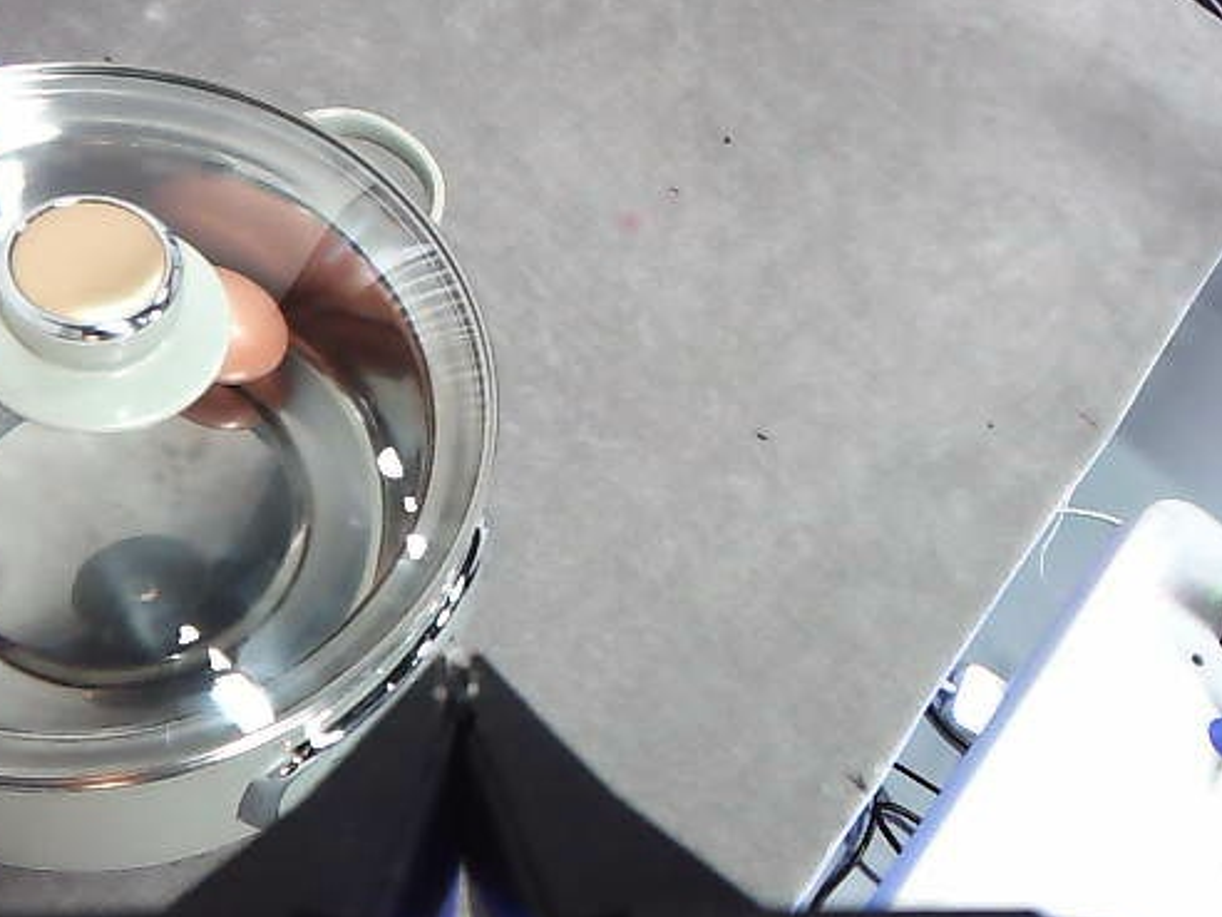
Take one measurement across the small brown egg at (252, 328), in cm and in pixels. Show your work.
True size ~ 3.7 cm
Edge pixels: (252, 282), (252, 378)
Size in the image = 378 - 282 = 96 px
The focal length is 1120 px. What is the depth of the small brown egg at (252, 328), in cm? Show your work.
Depth = focal length * true size / size in the image = 1120 * 3.7 / 96 = 43.2 cm
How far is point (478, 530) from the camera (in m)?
0.350
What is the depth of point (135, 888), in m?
0.406
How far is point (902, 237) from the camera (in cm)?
61.9
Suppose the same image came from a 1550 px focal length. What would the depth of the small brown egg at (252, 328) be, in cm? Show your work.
Depth = focal length * true size / size in the image = 1550 * 3.7 / 96 = 59.7 cm
